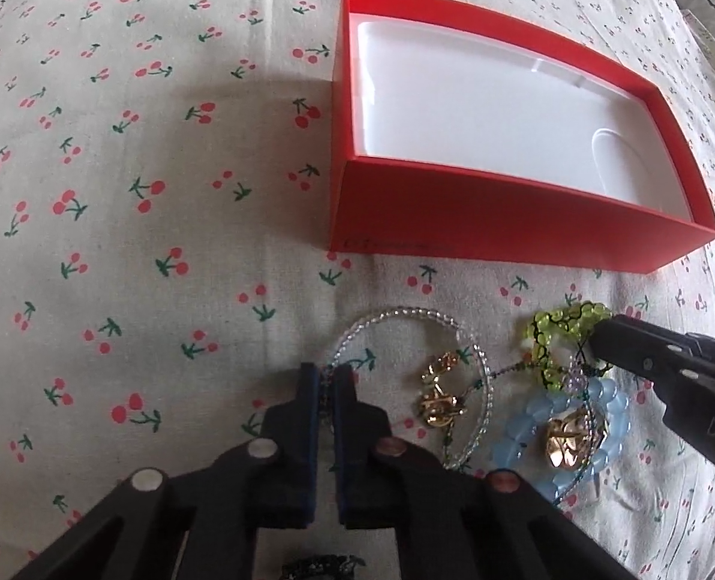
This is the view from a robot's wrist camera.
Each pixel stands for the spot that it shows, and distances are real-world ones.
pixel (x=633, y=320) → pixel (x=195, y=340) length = 17.4 cm
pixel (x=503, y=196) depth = 9.4 cm
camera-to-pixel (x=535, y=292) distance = 14.0 cm
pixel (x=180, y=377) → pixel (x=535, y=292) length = 13.7 cm
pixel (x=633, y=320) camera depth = 12.8 cm
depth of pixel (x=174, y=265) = 11.4 cm
